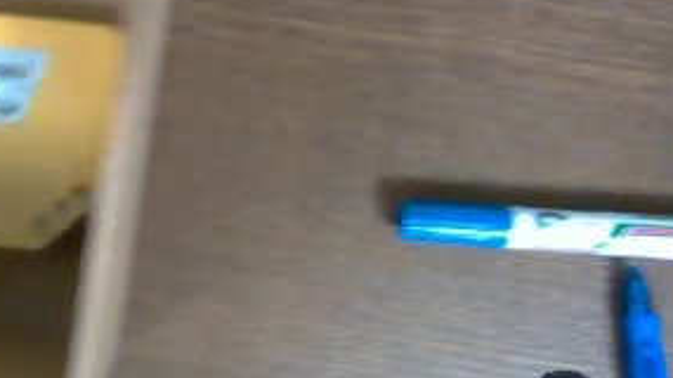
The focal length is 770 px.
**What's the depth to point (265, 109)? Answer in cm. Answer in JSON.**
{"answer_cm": 28.3}

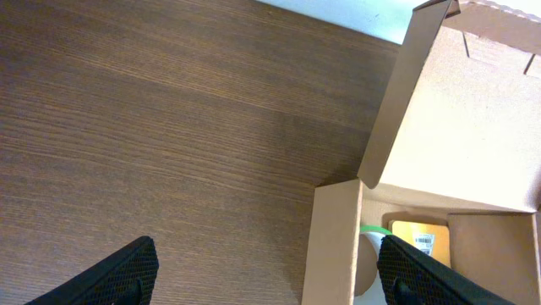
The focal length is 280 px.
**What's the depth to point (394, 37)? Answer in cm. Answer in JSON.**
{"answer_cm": 39.7}

